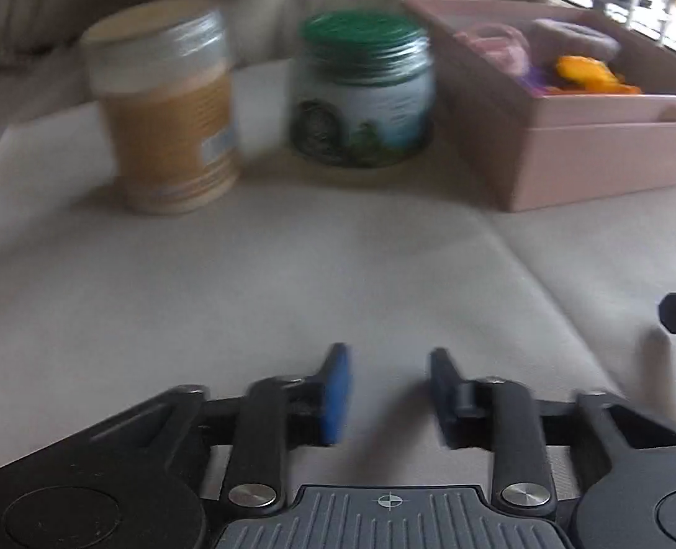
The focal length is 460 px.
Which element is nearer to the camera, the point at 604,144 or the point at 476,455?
the point at 476,455

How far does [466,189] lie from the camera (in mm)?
244

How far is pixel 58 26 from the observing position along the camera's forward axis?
2.405 ft

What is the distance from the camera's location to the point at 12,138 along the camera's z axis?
322 millimetres

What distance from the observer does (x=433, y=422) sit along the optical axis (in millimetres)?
153

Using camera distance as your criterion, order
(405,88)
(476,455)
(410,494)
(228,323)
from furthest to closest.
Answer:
1. (405,88)
2. (228,323)
3. (476,455)
4. (410,494)

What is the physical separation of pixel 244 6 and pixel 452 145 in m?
0.22

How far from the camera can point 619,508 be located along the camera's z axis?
0.170 ft

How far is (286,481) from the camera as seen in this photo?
68 mm

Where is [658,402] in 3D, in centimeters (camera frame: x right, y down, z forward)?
(12.4, 5.3, 14.7)

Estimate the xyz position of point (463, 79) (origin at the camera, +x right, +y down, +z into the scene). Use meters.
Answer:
(0.070, -0.112, 0.245)

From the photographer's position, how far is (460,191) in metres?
0.24

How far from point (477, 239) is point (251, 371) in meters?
0.12

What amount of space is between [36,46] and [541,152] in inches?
39.41

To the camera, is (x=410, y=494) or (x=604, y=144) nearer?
(x=410, y=494)

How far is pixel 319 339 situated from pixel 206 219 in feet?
0.32

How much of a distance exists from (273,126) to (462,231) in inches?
5.94

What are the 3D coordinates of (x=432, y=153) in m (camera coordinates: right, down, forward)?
(0.056, -0.073, 0.270)

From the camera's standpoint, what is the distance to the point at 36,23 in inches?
28.07

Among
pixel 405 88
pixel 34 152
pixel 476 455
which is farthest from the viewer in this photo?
pixel 34 152

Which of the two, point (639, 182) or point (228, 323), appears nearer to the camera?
point (228, 323)

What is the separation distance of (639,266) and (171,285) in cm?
22.6

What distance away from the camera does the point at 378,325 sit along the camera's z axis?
18.4cm
